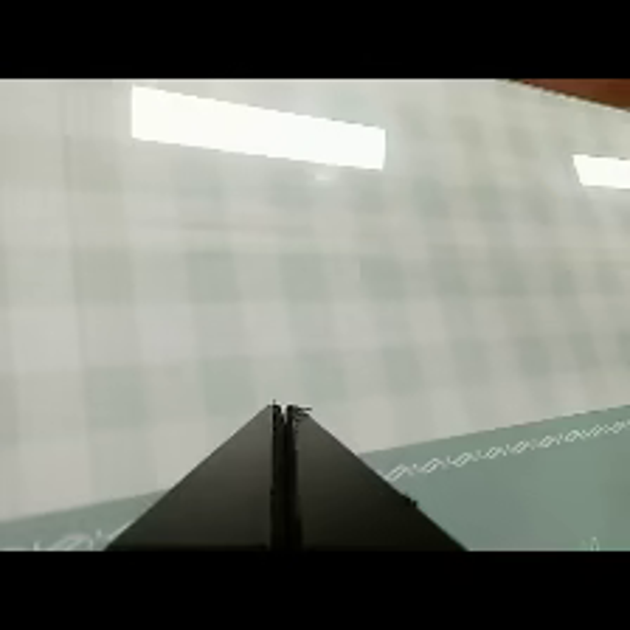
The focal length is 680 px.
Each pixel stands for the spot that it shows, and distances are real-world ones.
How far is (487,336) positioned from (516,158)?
21.4cm

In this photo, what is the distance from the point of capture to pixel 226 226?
1.610ft

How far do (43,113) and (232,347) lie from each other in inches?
7.77

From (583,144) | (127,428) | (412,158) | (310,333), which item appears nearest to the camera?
(127,428)

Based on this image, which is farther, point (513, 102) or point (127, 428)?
point (513, 102)

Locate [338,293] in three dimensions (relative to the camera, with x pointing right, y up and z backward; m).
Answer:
(0.035, 0.025, -0.525)

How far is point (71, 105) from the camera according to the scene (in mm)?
455

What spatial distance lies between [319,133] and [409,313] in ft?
0.551

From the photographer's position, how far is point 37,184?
16.83 inches

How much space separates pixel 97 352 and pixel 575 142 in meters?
0.601

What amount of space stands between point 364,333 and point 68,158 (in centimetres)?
24.7

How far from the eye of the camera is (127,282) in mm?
440

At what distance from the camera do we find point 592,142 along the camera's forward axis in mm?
780

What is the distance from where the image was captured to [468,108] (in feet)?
2.232

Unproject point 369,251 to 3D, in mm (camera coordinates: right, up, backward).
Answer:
(62, 61, -554)

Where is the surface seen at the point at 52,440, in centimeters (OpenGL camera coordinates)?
(-14.0, -6.6, -39.1)

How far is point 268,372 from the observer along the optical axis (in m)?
0.475

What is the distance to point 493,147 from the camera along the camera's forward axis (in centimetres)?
68.1

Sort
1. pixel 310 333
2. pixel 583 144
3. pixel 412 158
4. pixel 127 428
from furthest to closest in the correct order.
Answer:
pixel 583 144 > pixel 412 158 > pixel 310 333 > pixel 127 428

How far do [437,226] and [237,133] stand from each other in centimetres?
19.9

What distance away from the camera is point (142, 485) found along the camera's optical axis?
41.0cm

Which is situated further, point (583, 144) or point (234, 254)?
point (583, 144)

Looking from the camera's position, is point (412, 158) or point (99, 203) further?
point (412, 158)
